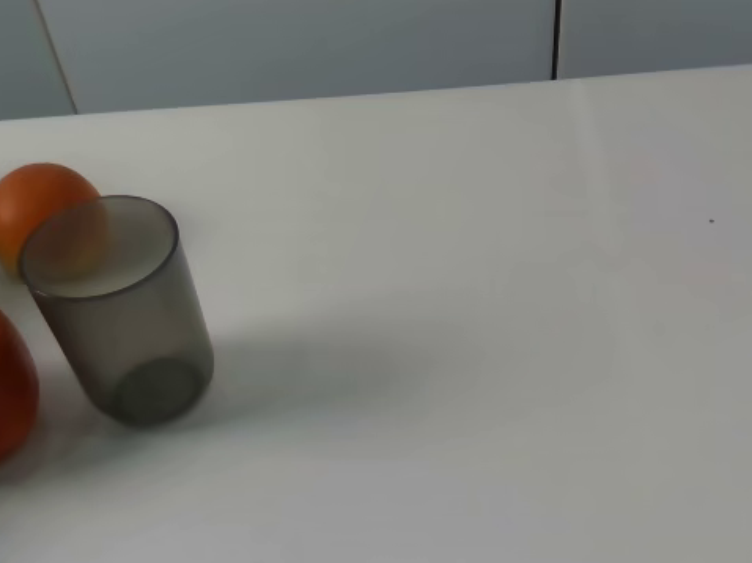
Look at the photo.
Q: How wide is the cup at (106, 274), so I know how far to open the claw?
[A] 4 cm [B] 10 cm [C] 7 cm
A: [C] 7 cm
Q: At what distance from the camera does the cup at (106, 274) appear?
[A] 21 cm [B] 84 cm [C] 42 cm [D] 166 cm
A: [C] 42 cm
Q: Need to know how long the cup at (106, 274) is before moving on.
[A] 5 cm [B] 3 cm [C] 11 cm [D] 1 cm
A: [C] 11 cm
